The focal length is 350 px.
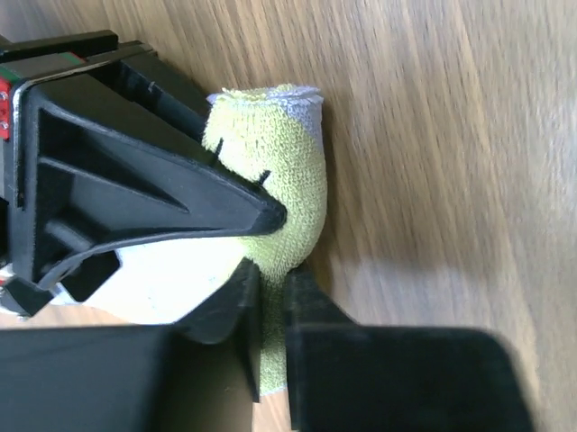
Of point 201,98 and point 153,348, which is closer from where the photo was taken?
point 153,348

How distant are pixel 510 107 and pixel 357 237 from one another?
2.72 inches

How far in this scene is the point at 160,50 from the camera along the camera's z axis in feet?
0.506

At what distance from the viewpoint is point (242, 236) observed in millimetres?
120

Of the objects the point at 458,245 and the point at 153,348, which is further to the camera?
the point at 458,245

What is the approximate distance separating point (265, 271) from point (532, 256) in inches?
3.53

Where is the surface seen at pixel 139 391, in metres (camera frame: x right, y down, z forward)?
(-0.014, 0.015, 0.031)

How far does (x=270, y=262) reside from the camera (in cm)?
12.2

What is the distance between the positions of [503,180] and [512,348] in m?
0.067

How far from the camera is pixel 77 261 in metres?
0.144

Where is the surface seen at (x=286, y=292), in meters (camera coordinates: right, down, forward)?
(-0.001, 0.020, 0.100)

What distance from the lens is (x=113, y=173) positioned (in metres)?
0.117

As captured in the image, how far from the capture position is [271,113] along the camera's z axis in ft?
0.353

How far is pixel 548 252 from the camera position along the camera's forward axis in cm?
11.4

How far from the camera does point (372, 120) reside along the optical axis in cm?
12.4

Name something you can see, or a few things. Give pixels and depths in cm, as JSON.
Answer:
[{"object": "yellow-green towel", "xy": [280, 172], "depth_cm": 11.1}]

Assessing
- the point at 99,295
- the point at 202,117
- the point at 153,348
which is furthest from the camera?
the point at 99,295

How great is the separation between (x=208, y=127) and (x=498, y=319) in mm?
125
